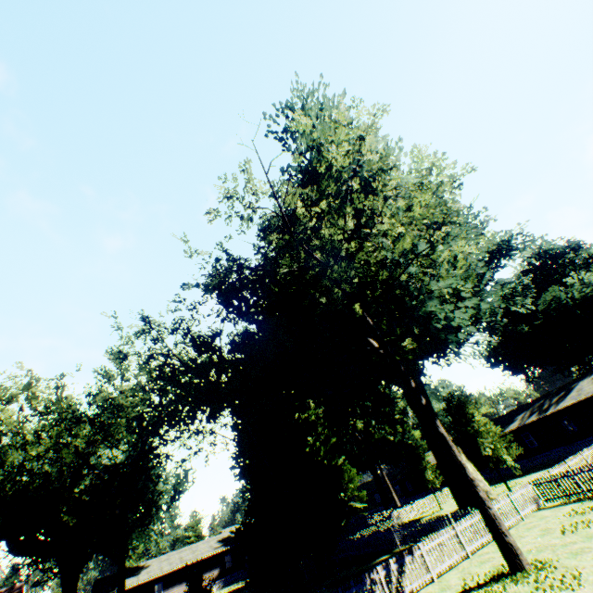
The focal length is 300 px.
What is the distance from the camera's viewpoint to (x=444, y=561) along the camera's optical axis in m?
13.3

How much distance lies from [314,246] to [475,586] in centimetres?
1444

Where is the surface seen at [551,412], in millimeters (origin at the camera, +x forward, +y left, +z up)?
(33969, -29245, -13322)

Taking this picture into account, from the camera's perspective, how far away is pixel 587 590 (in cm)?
768

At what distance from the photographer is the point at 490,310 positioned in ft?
77.8

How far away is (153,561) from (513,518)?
179 ft

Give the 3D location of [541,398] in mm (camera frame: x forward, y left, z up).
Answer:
(39031, -32262, -13478)

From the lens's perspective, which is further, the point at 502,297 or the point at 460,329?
the point at 502,297

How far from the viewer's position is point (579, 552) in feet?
32.6

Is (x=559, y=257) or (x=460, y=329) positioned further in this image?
(x=559, y=257)

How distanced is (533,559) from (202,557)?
168 ft

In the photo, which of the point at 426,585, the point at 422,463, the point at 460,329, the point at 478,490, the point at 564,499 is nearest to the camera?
the point at 478,490

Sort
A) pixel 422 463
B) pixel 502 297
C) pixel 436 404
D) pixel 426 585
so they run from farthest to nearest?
pixel 436 404 > pixel 502 297 > pixel 422 463 > pixel 426 585

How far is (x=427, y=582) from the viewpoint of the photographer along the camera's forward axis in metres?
12.6

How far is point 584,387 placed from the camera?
3341 cm

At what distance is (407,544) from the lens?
21281 mm

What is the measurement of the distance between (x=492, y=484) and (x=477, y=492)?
35.2 metres

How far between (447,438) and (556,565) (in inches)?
178

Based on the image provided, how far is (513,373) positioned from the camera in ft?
174

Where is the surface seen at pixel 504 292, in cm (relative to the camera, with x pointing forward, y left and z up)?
(3669, -2574, 52)

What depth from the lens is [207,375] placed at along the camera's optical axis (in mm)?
18219

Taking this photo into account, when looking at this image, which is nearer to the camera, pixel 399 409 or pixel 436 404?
pixel 399 409

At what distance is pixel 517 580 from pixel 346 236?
47.0ft
